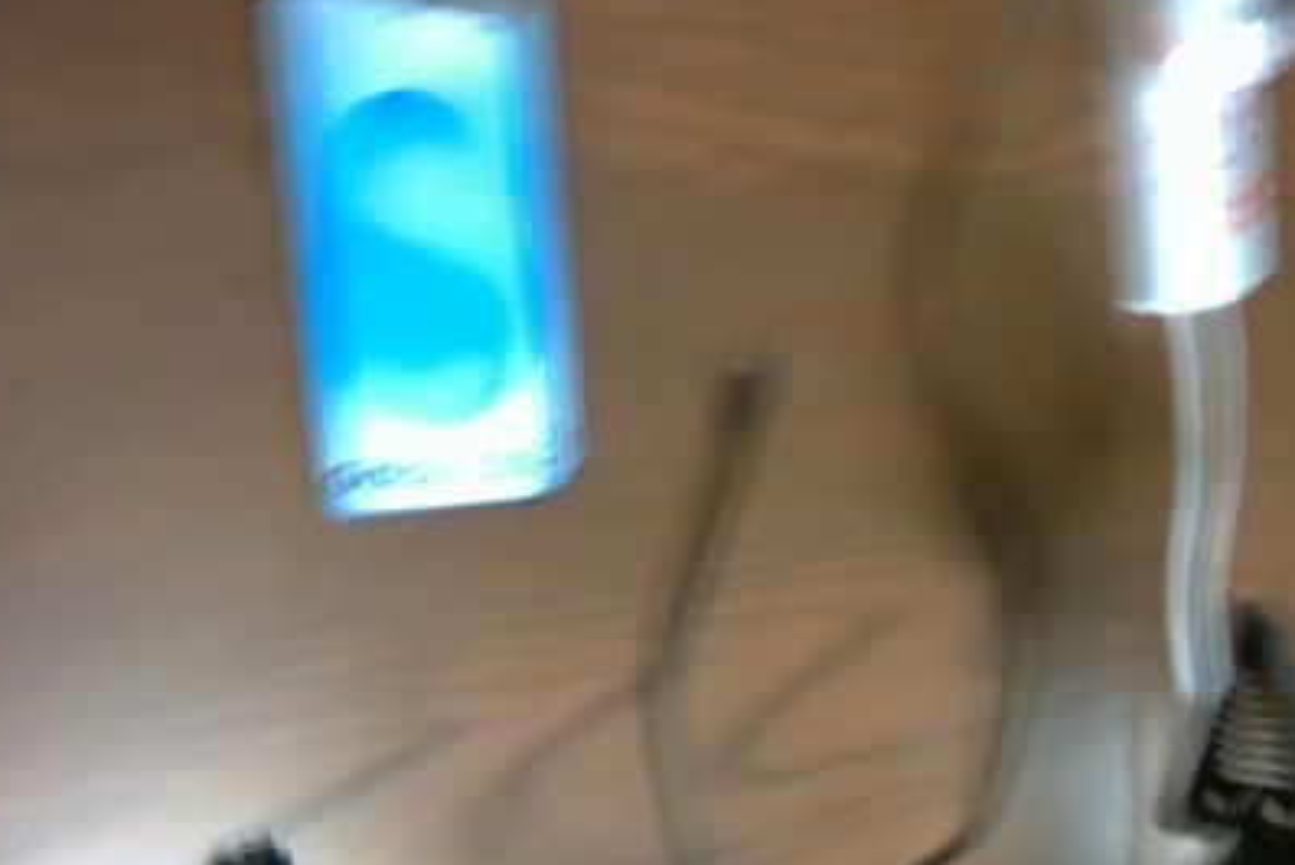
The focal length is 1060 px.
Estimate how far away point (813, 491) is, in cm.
43.3
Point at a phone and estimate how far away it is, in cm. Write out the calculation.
Position in the image: (412, 70)
Endpoints: (292, 256), (565, 228)
Span in the image = sqrt((565 - 292)**2 + (256 - 228)**2) = 274 px
True span ~ 8.8 cm
Depth = focal length * true span / span in the image = 1060 * 8.8 / 274 = 34.0 cm
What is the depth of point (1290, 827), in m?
0.319
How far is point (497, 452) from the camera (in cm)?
34.9
